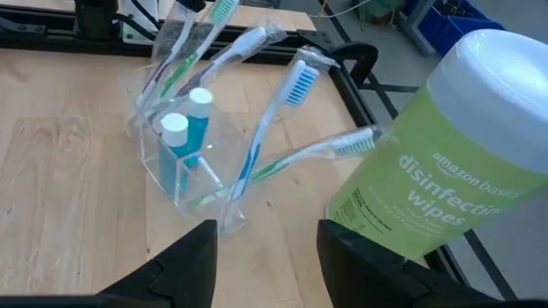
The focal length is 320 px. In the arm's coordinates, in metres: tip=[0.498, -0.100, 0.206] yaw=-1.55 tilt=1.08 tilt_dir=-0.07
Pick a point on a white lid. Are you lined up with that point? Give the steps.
White lid: pixel (174, 123)
Spot straight below the gripper: below the picture
Error right in the picture ≈ -0.049 m
Error up in the picture ≈ 0.156 m
Picture right, in the arm's axes = (cos(yaw), sin(yaw)) = (cos(-1.55), sin(-1.55)) = (0.021, -1.000)
Picture up, in the arm's axes = (-sin(yaw), cos(yaw)) = (1.000, 0.021)
Move = error right · picture right + error up · picture up = -0.049 · (0.021, -1.000) + 0.156 · (1.000, 0.021) = (0.155, 0.052) m
Goal = tip + move = (0.498, -0.100) + (0.155, 0.052) = (0.653, -0.048) m
Distance to move = √(0.155² + 0.052²) = 0.163 m
Lined up (within 0.02 m)? 0.163 ≥ 0.02, so no
